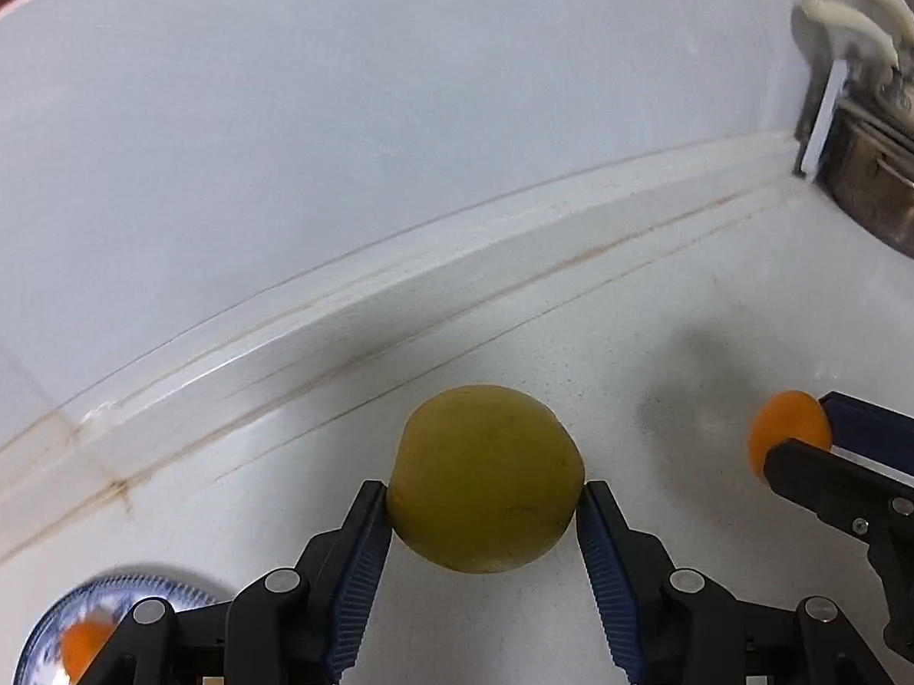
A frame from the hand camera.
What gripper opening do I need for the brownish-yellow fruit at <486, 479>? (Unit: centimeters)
4.4

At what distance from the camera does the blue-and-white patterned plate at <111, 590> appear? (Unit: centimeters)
16.2

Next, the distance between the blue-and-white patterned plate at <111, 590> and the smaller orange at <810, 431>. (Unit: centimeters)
30.9

